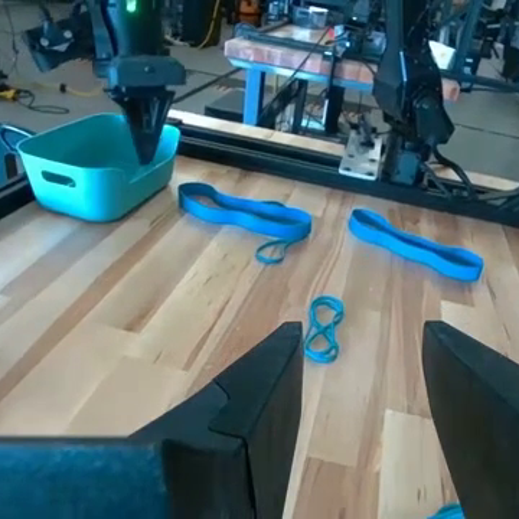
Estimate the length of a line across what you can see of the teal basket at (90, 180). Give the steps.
True size ≈ 15.6 cm
Edges: (33, 191), (178, 143)
Size in the image = √((178 - 33)² + (191 - 143)²) = 153 px
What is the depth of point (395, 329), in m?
0.379
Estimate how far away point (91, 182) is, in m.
0.410
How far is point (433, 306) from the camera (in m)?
0.415
